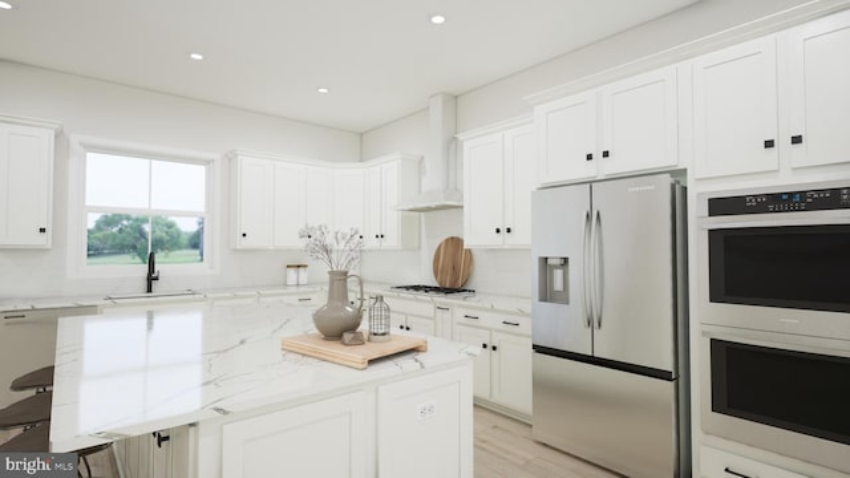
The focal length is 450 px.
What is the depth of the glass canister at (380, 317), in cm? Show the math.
Opposite edges: (379, 294), (379, 341)
Physical span ≈ 18.8 cm
Apparent span = 341 - 294 = 47 px
Distance from the camera = focal length · physical span / apparent span = 450 · 18.8 / 47 = 180.0 cm
